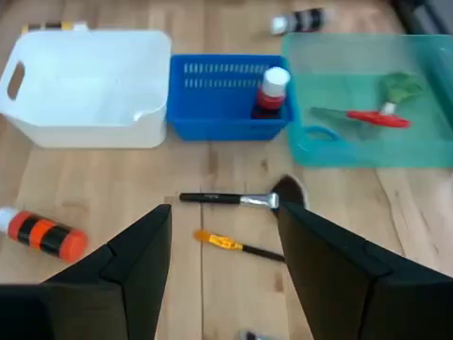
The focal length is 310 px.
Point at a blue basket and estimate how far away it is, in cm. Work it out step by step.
Pixel: (216, 79)
Endpoints: (230, 55), (230, 140)
Apparent size = 140 - 55 = 85 px
Physical size ~ 11.9 cm
Depth = focal length * physical size / apparent size = 310 * 11.9 / 85 = 43.4 cm
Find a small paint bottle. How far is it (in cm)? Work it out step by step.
Pixel: (44, 234)
Endpoints: (33, 247), (44, 219)
Apparent size = sqrt((44 - 33)**2 + (247 - 219)**2) = 30 px
Physical size ~ 3.1 cm
Depth = focal length * physical size / apparent size = 310 * 3.1 / 30 = 32.0 cm
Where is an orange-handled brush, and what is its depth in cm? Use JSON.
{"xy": [225, 242], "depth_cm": 34.2}
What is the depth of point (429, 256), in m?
0.343
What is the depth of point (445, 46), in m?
0.435
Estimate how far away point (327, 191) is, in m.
0.381
